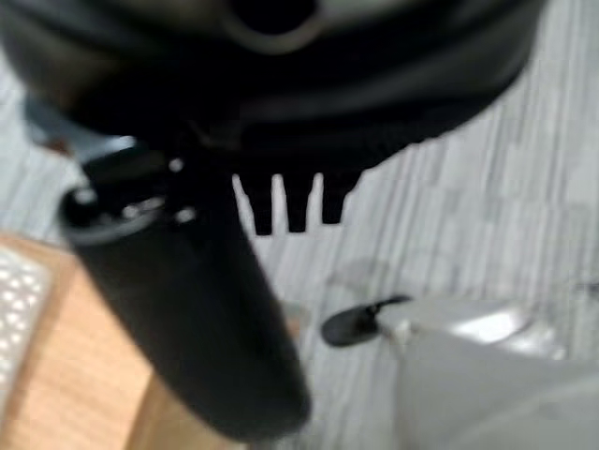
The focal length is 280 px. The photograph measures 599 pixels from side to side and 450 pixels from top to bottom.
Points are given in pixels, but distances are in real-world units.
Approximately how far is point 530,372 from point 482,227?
529 millimetres

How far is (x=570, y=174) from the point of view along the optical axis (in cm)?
61.9

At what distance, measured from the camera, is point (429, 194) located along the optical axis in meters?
0.64

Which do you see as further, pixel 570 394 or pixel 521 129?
pixel 521 129

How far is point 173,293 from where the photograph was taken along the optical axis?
0.06 meters

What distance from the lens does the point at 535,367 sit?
0.16 meters

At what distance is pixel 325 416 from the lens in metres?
0.52

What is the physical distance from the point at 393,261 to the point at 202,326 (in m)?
0.59

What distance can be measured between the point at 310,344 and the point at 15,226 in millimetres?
858

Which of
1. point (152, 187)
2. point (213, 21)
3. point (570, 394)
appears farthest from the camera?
point (570, 394)

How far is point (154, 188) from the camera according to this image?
6.0 cm

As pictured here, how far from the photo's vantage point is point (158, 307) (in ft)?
0.20

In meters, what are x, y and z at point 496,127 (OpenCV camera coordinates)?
(0.461, -0.249, 0.661)

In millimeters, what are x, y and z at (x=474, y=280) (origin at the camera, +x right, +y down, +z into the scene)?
(362, 96, 586)

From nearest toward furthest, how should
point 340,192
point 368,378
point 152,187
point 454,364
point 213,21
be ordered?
point 213,21, point 152,187, point 340,192, point 454,364, point 368,378

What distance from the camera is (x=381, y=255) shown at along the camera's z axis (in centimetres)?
61.4

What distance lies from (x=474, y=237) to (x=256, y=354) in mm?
655

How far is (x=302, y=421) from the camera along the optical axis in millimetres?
99

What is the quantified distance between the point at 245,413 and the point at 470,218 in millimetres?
664

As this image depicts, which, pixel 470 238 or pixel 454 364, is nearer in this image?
pixel 454 364

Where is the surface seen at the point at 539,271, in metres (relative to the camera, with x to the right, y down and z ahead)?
(0.495, 0.076, 0.580)

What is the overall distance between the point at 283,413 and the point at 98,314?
169mm
